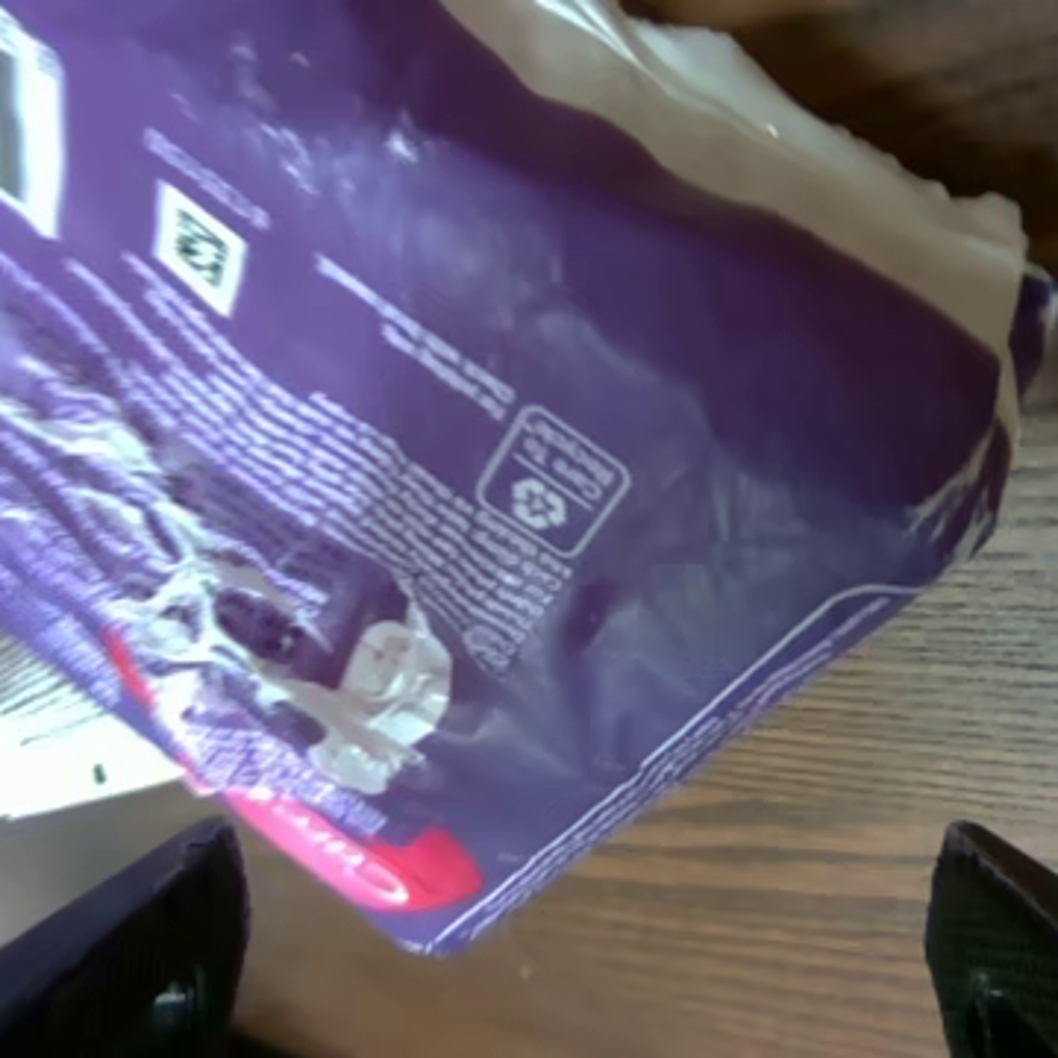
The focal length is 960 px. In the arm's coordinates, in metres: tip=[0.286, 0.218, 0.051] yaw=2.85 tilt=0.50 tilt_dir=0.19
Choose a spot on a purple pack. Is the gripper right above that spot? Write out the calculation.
Purple pack: at (430, 371)
Where the gripper would land: (611, 818)
Offset right in the picture ≈ -0.017 m
Offset up in the picture ≈ 0.049 m
Picture right, in the arm's axes = (cos(yaw), sin(yaw)) = (cos(2.85), sin(2.85)) = (-0.958, 0.287)
Picture up, in the arm's axes = (-sin(yaw), cos(yaw)) = (-0.287, -0.958)
Move = offset right * picture right + offset up * picture up = -0.017 * (-0.958, 0.287) + 0.049 * (-0.287, -0.958) = (0.002, -0.052) m
Goal = tip + move = (0.286, 0.218) + (0.002, -0.052) = (0.288, 0.166) m
Length of the move = sqrt(0.002^2 + (-0.052)^2) = 0.052 m
Lined up (within 0.02 m)? 0.052 >= 0.02, so no
